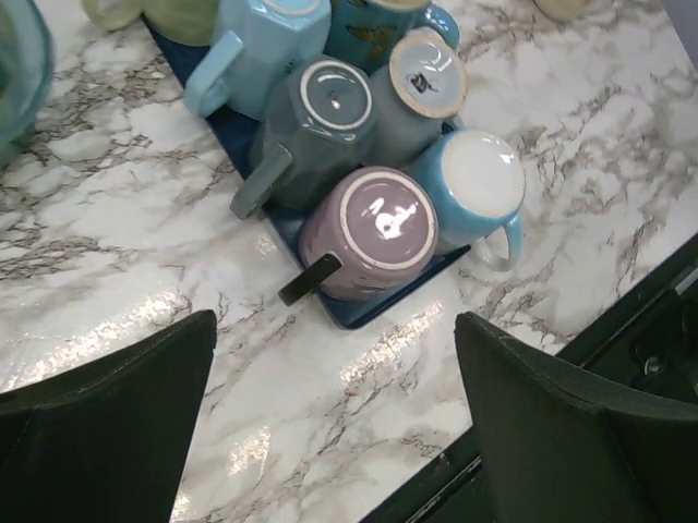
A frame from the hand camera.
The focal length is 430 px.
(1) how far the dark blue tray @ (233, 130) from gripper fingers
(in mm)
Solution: That's about 264 mm.
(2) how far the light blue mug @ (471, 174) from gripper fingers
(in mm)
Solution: That's about 214 mm.
